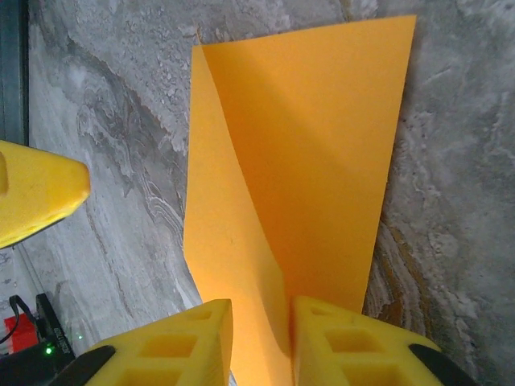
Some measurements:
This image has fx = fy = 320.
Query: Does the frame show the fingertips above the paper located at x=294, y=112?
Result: No
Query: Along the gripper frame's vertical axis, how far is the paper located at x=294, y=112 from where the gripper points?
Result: Up by 5.2 cm
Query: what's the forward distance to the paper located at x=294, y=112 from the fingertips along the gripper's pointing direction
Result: 3.4 cm
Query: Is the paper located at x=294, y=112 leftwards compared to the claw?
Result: No
